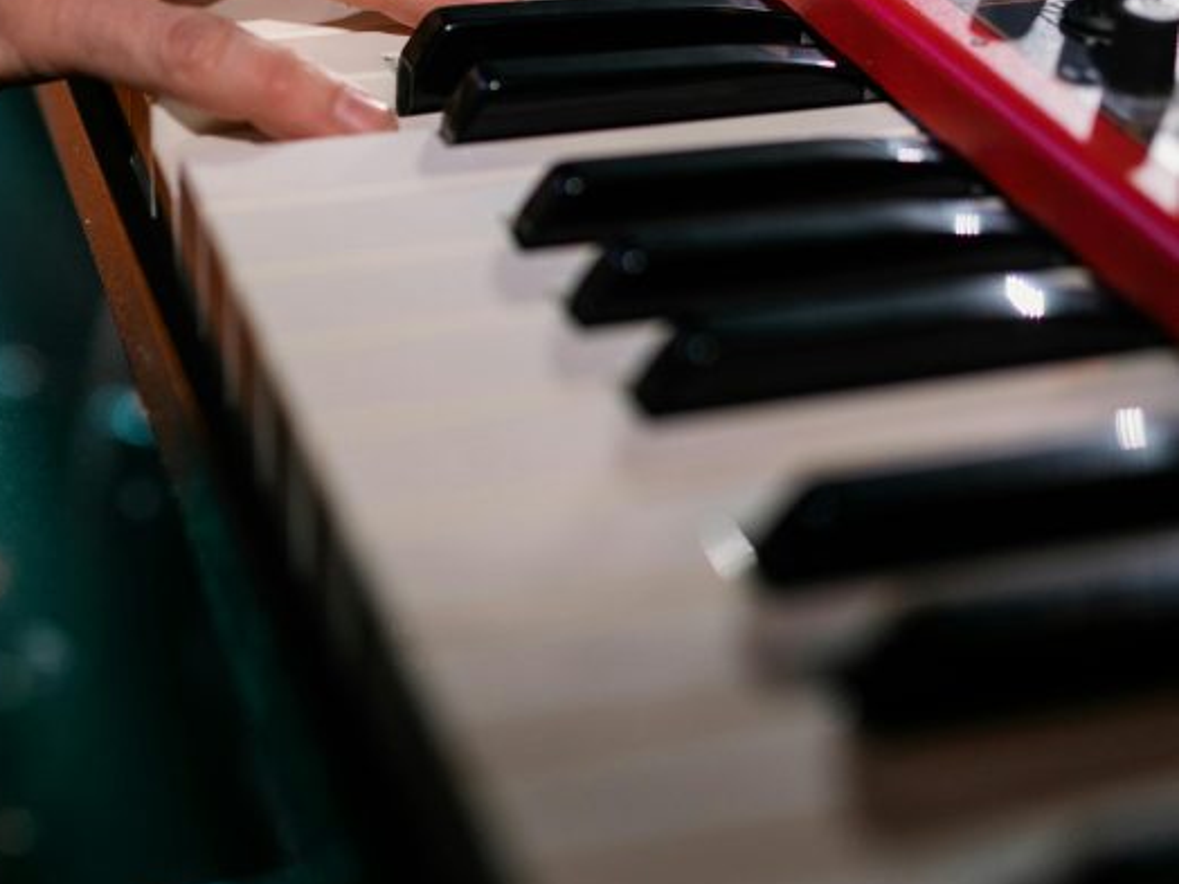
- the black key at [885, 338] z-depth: 18.4 in
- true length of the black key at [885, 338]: 3.3 in
